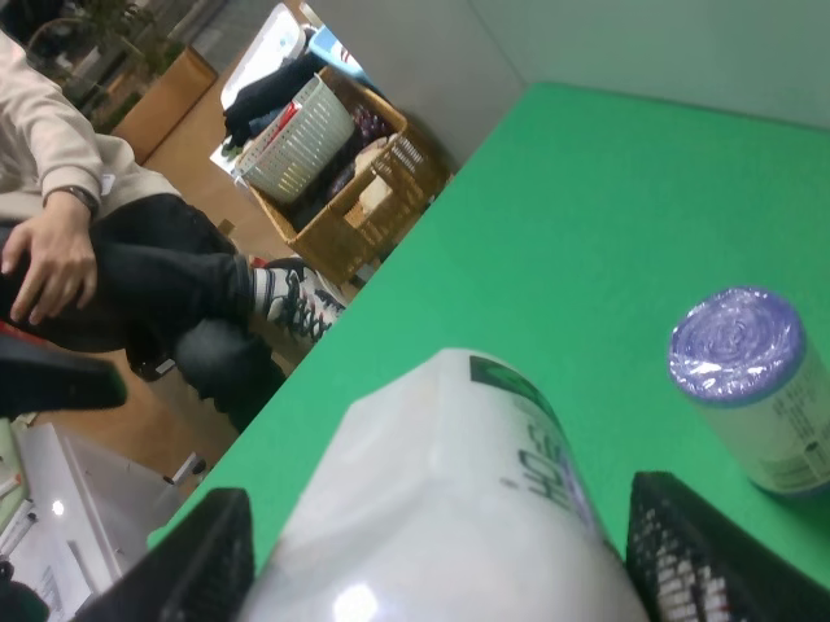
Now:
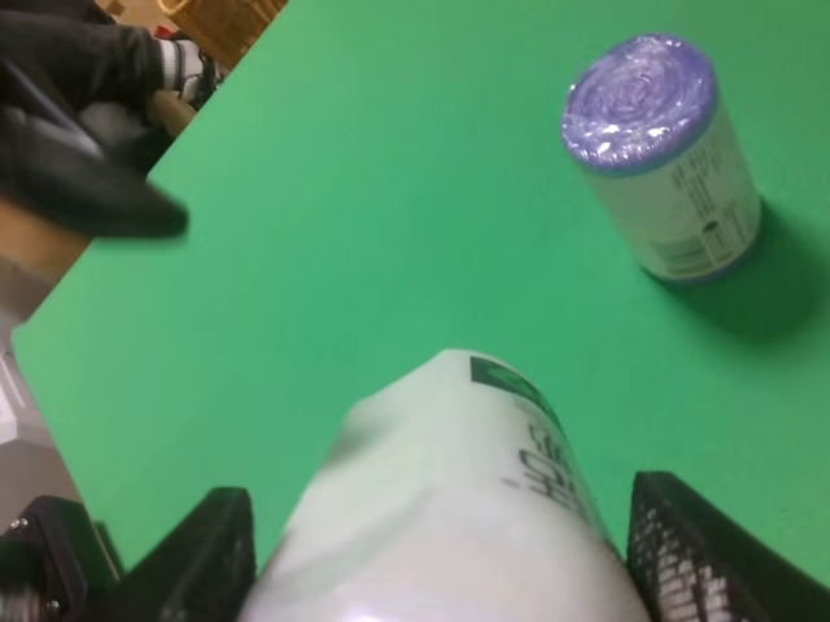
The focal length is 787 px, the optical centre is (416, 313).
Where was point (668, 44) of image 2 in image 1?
[756, 296]
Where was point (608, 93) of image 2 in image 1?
[708, 336]
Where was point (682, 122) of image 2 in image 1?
[777, 362]
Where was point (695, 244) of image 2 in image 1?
[799, 462]
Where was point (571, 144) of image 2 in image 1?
[679, 379]
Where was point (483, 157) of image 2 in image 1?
[587, 374]
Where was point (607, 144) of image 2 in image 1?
[712, 380]
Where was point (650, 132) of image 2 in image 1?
[749, 371]
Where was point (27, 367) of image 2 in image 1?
hidden
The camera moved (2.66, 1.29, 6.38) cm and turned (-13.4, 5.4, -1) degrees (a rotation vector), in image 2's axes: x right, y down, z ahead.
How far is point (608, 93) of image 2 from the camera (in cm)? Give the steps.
In image 1: (708, 336)
Lens distortion: small
Without the rotation = (708, 336) rotated by (13.4, -5.4, 1) degrees = (632, 156)
Parallax in y = 156 - 93 = 63 px
Pixels from centre = 156 - 313 = -157 px
Depth = (focal length * move down - pixels from centre * move ahead) / parallax = (787 * 1.29 - (-157) * 6.38) / 63 = (1015.23 - (-1001.66)) / 63 = 2016.89 / 63 = 32.0 cm
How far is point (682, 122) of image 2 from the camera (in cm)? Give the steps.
In image 1: (777, 362)
Lens distortion: small
Without the rotation = (777, 362) rotated by (13.4, -5.4, 1) degrees = (695, 184)
Parallax in y = 184 - 122 = 62 px
Pixels from centre = 184 - 313 = -129 px
Depth = (focal length * move down - pixels from centre * move ahead) / parallax = (787 * 1.29 - (-129) * 6.38) / 62 = (1015.23 - (-823.02)) / 62 = 1838.25 / 62 = 29.6 cm
